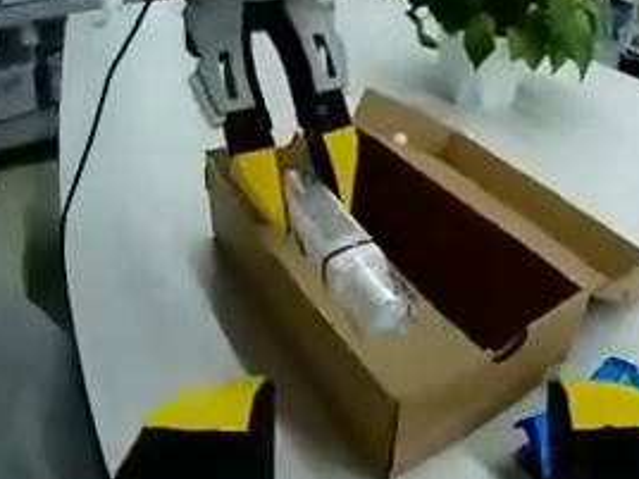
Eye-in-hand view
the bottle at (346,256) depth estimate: 0.22 m.
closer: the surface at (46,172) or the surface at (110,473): The surface at (110,473).
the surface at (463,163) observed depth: 0.56 m.
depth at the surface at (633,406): 0.08 m.
